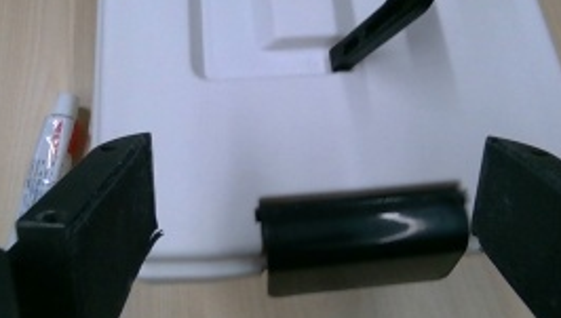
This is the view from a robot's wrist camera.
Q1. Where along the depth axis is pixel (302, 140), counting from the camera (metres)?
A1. 0.159 m

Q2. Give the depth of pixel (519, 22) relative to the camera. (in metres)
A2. 0.179 m

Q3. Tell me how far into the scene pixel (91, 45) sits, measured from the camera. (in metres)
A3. 0.323 m

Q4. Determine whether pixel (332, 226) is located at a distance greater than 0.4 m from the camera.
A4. No

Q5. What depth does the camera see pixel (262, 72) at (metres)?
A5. 0.171 m

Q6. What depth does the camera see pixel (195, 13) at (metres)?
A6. 0.174 m

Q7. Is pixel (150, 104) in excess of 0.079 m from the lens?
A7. Yes

